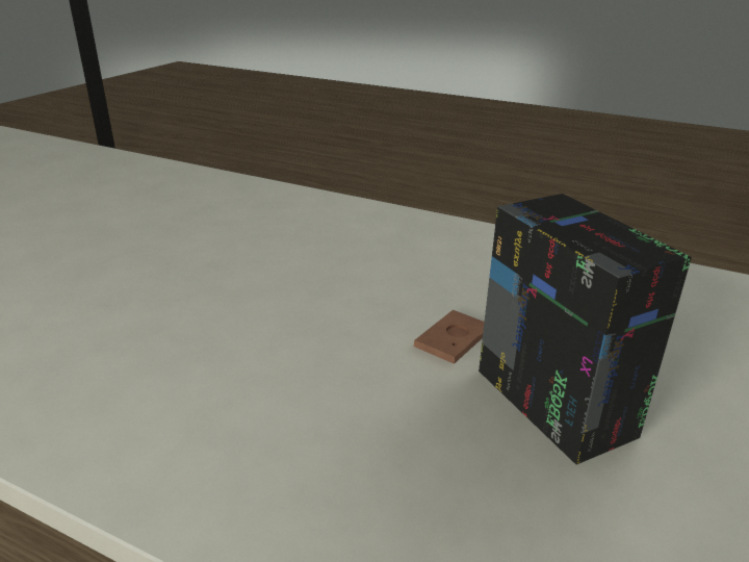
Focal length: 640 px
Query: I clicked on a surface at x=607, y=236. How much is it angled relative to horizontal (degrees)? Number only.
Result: 0
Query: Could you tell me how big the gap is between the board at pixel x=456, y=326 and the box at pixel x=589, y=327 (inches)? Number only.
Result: 1
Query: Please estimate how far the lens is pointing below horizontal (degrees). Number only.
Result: 29
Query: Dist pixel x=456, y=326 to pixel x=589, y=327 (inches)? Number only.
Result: 9
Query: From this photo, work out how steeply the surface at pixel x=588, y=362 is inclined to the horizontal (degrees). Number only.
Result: 90
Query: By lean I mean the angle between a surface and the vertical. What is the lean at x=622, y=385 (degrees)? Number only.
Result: 0
